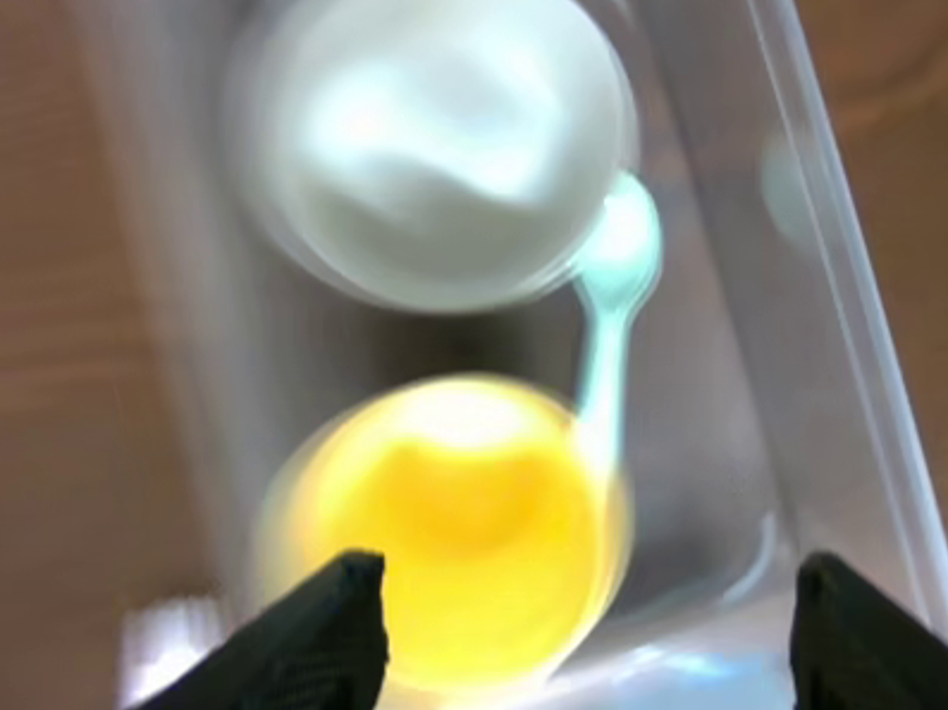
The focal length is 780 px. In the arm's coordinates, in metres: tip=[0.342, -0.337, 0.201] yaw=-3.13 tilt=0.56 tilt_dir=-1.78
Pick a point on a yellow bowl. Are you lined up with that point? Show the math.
Yellow bowl: at (445, 476)
Where the gripper would land: (514, 487)
Offset right in the picture ≈ -0.017 m
Offset up in the picture ≈ 0.003 m
Picture right, in the arm's axes = (cos(yaw), sin(yaw)) = (cos(-3.13), sin(-3.13)) = (-1.000, -0.012)
Picture up, in the arm's axes = (-sin(yaw), cos(yaw)) = (0.012, -1.000)
Move = offset right × picture right + offset up × picture up = -0.017 × (-1.000, -0.012) + 0.003 × (0.012, -1.000) = (0.017, -0.003) m
New position = tip + move = (0.342, -0.337) + (0.017, -0.003) = (0.359, -0.340) m
Length of the move = √(0.017² + (-0.003)²) = 0.017 m
Lined up (within 0.02 m)? 0.017 < 0.02, so yes
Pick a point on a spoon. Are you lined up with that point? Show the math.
Spoon: at (614, 268)
Where the gripper would land: (514, 487)
Offset right in the picture ≈ 0.046 m
Offset up in the picture ≈ 0.072 m
Picture right, in the arm's axes = (cos(yaw), sin(yaw)) = (cos(-3.13), sin(-3.13)) = (-1.000, -0.012)
Picture up, in the arm's axes = (-sin(yaw), cos(yaw)) = (0.012, -1.000)
Move = offset right × picture right + offset up × picture up = 0.046 × (-1.000, -0.012) + 0.072 × (0.012, -1.000) = (-0.045, -0.073) m
New position = tip + move = (0.342, -0.337) + (-0.045, -0.073) = (0.297, -0.410) m
Length of the move = √((-0.045)² + (-0.073)²) = 0.086 m
Lined up (within 0.02 m)? 0.086 ≥ 0.02, so no
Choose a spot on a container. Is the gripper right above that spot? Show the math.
Container: at (774, 464)
Where the gripper would land: (514, 487)
Offset right in the picture ≈ 0.113 m
Offset up in the picture ≈ -0.005 m (measured in the arm's xy plane; from this camera angle, the point appears above the landing spot)
Picture right, in the arm's axes = (cos(yaw), sin(yaw)) = (cos(-3.13), sin(-3.13)) = (-1.000, -0.012)
Picture up, in the arm's axes = (-sin(yaw), cos(yaw)) = (0.012, -1.000)
Move = offset right × picture right + offset up × picture up = 0.113 × (-1.000, -0.012) + (-0.005) × (0.012, -1.000) = (-0.113, 0.004) m
New position = tip + move = (0.342, -0.337) + (-0.113, 0.004) = (0.229, -0.333) m
Length of the move = √((-0.113)² + 0.004²) = 0.113 m
Lined up (within 0.02 m)? 0.113 ≥ 0.02, so no
